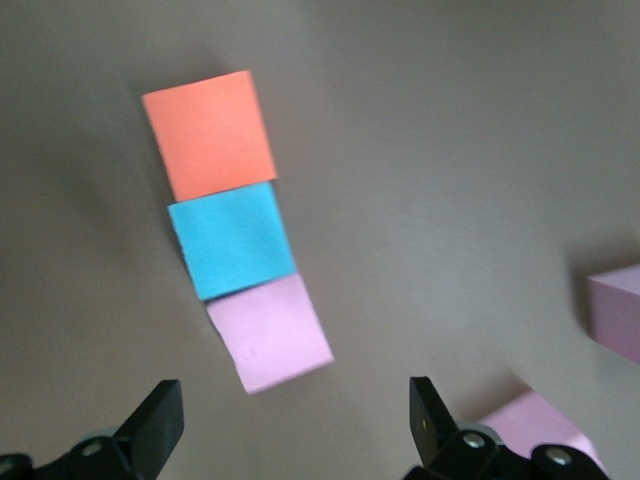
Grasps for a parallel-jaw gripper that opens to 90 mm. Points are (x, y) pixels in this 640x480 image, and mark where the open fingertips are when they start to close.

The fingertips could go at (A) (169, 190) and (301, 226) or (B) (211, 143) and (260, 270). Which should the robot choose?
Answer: A

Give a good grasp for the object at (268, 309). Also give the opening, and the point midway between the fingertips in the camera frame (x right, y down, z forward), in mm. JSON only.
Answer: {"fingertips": [[180, 252], [299, 218]], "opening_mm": 82, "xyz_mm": [-54, -4, 256]}

